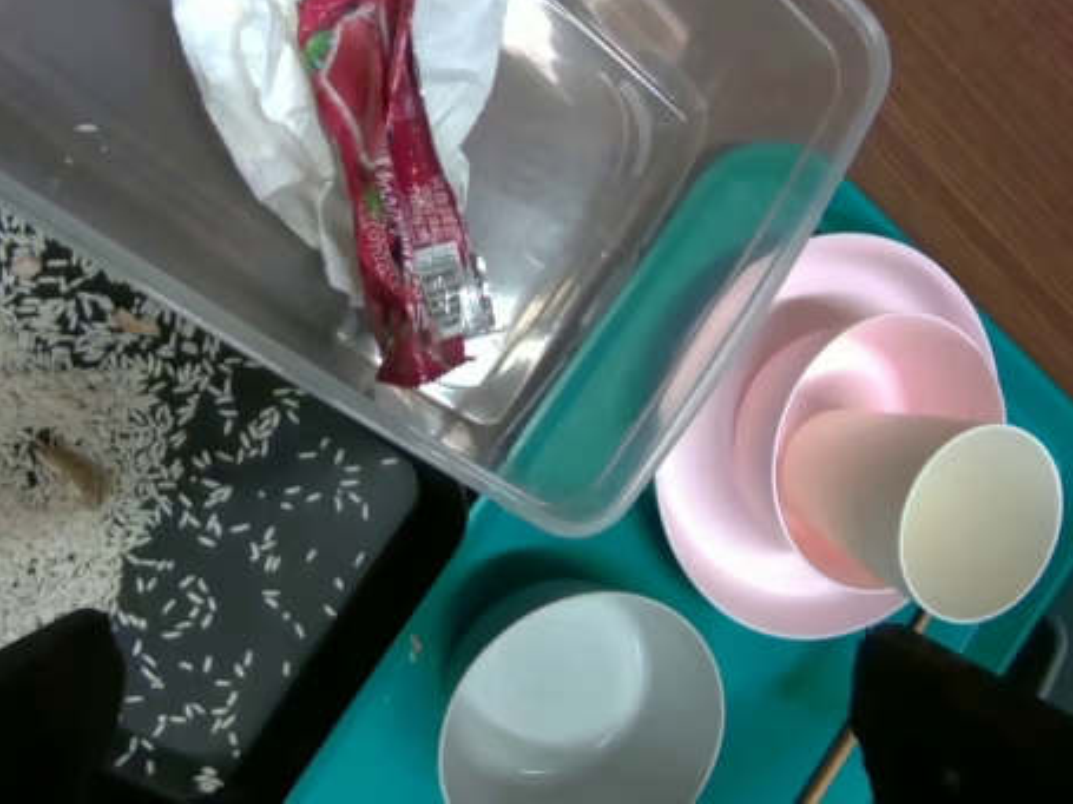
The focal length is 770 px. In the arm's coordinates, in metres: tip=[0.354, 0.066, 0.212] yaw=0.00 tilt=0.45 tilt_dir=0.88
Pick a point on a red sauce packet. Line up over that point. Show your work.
Red sauce packet: at (428, 300)
Spot straight below the gripper: (328, 405)
Error right in the picture: about 0.032 m
Error up in the picture: about 0.041 m
Picture right, in the arm's axes = (cos(yaw), sin(yaw)) = (cos(0.00), sin(0.00)) = (1.000, 0.000)
Picture up, in the arm's axes = (-sin(yaw), cos(yaw)) = (0.000, 1.000)
Move = error right * picture right + error up * picture up = 0.032 * (1.000, 0.000) + 0.041 * (0.000, 1.000) = (0.032, 0.041) m
Goal = tip + move = (0.354, 0.066) + (0.032, 0.041) = (0.386, 0.107) m
Length of the move = sqrt(0.032^2 + 0.041^2) = 0.052 m
Lined up to begin with (within 0.02 m)? 0.052 >= 0.02, so no
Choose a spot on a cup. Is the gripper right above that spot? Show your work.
Cup: at (925, 489)
Spot straight below the gripper: (328, 405)
Error right in the picture: about 0.199 m
Error up in the picture: about -0.023 m
Picture right, in the arm's axes = (cos(yaw), sin(yaw)) = (cos(0.00), sin(0.00)) = (1.000, 0.000)
Picture up, in the arm's axes = (-sin(yaw), cos(yaw)) = (0.000, 1.000)
Move = error right * picture right + error up * picture up = 0.199 * (1.000, 0.000) + (-0.023) * (0.000, 1.000) = (0.199, -0.023) m
Goal = tip + move = (0.354, 0.066) + (0.199, -0.023) = (0.553, 0.043) m
Length of the move = sqrt(0.199^2 + (-0.023)^2) = 0.200 m
Lined up (within 0.02 m)? 0.200 >= 0.02, so no
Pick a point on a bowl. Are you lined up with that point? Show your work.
Bowl: at (586, 710)
Spot straight below the gripper: (328, 405)
Error right in the picture: about 0.112 m
Error up in the picture: about -0.143 m
Picture right, in the arm's axes = (cos(yaw), sin(yaw)) = (cos(0.00), sin(0.00)) = (1.000, 0.000)
Picture up, in the arm's axes = (-sin(yaw), cos(yaw)) = (0.000, 1.000)
Move = error right * picture right + error up * picture up = 0.112 * (1.000, 0.000) + (-0.143) * (0.000, 1.000) = (0.112, -0.143) m
Goal = tip + move = (0.354, 0.066) + (0.112, -0.143) = (0.466, -0.077) m
Length of the move = sqrt(0.112^2 + (-0.143)^2) = 0.182 m
Lined up (within 0.02 m)? 0.182 >= 0.02, so no
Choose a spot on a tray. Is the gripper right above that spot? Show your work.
Tray: at (784, 675)
Spot straight below the gripper: (328, 405)
Error right in the picture: about 0.220 m
Error up in the picture: about -0.143 m
Picture right, in the arm's axes = (cos(yaw), sin(yaw)) = (cos(0.00), sin(0.00)) = (1.000, 0.000)
Picture up, in the arm's axes = (-sin(yaw), cos(yaw)) = (0.000, 1.000)
Move = error right * picture right + error up * picture up = 0.220 * (1.000, 0.000) + (-0.143) * (0.000, 1.000) = (0.220, -0.143) m
Goal = tip + move = (0.354, 0.066) + (0.220, -0.143) = (0.574, -0.077) m
Length of the move = sqrt(0.220^2 + (-0.143)^2) = 0.262 m
Lined up (within 0.02 m)? 0.262 >= 0.02, so no
